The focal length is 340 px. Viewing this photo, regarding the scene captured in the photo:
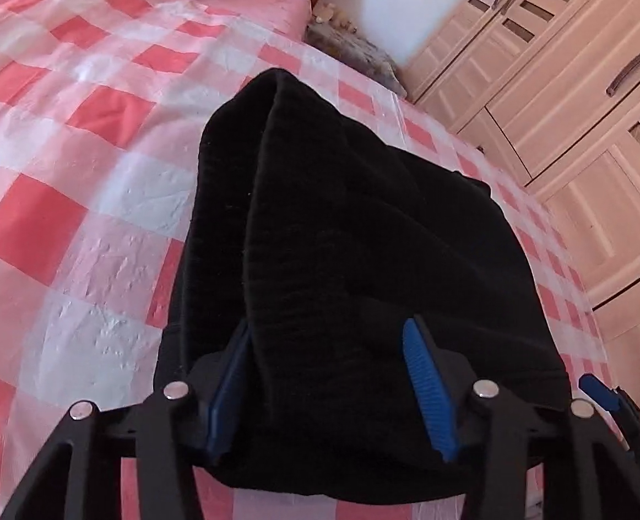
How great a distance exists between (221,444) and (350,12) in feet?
6.127

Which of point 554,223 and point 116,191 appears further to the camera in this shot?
point 554,223

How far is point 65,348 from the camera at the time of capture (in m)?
0.128

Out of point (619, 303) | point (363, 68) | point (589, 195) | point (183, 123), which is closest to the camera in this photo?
point (183, 123)

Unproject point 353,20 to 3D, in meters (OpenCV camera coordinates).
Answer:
(0.164, -1.232, 1.435)

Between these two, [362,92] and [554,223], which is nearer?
[362,92]

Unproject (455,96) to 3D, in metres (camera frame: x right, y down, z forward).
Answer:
(0.547, -0.660, 1.193)

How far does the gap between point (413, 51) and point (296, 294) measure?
6.312ft

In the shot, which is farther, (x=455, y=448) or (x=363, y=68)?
(x=363, y=68)

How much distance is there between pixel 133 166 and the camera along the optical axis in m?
0.198

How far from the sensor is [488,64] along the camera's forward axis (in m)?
1.040

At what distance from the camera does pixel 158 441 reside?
5.8cm

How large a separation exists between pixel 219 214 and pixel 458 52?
5.117 ft

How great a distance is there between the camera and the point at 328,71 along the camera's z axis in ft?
1.370

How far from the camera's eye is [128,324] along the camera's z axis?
155 millimetres

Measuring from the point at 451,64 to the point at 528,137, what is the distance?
2.161 ft

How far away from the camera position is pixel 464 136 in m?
1.102

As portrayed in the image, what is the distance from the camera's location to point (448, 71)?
126.6 cm

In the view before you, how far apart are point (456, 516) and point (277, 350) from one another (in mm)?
205

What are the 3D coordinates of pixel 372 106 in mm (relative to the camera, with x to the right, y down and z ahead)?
(70, -208, 427)

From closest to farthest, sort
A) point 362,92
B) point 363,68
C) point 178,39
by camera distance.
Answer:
1. point 178,39
2. point 362,92
3. point 363,68

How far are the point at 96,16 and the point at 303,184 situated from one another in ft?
1.138

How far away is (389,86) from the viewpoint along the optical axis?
1357 millimetres
